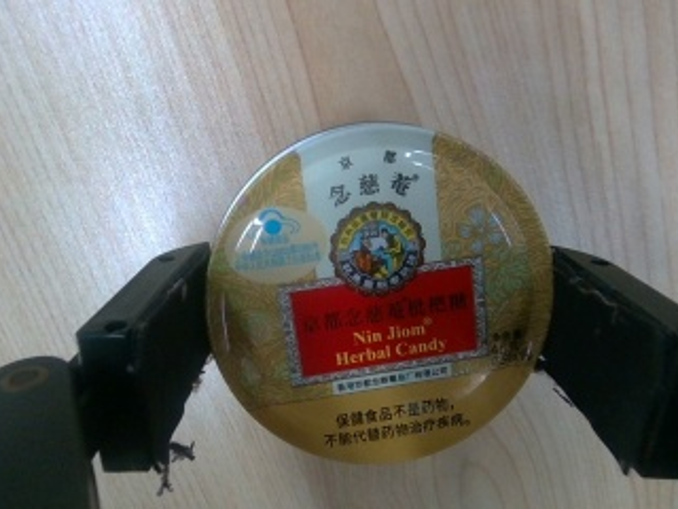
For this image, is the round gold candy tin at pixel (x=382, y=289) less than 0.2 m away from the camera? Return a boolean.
True
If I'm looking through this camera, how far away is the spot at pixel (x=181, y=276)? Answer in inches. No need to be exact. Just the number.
3
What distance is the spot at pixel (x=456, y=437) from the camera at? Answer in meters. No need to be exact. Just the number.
0.09
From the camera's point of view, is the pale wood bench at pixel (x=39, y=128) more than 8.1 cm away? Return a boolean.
True
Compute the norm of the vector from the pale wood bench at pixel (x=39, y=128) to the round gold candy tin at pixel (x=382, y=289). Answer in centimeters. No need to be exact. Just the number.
9
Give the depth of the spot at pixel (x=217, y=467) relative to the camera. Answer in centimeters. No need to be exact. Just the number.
13
